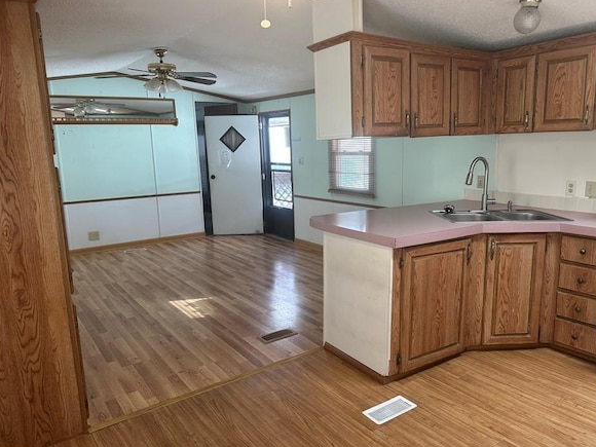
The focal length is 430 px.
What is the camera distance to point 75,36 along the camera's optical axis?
11.5 feet

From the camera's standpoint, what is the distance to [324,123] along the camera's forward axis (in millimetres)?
2920

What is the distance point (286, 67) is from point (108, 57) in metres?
1.88

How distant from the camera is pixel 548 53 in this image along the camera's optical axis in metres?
2.98

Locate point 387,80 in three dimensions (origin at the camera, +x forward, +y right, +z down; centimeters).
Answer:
(277, 58, -92)

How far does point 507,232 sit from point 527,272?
33 cm

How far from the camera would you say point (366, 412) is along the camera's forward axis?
93.3 inches

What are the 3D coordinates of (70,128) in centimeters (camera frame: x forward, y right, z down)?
(614, -317, -132)

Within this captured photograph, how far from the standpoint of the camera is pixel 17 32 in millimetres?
1909

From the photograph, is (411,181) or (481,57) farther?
(411,181)

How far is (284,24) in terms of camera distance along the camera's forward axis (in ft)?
11.5

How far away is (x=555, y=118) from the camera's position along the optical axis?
118 inches

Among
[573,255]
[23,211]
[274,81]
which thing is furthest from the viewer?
[274,81]

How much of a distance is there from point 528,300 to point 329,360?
1.43m

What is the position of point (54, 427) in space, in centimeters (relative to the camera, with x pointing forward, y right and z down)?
(220, -122, 103)

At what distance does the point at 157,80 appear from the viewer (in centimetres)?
426

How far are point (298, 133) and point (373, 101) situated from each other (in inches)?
144

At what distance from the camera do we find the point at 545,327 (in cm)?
293

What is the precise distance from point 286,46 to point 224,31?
25.4 inches

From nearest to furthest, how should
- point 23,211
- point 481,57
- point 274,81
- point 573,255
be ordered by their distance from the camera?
1. point 23,211
2. point 573,255
3. point 481,57
4. point 274,81

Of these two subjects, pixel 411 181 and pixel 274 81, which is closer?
pixel 411 181

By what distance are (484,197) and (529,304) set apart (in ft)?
2.85
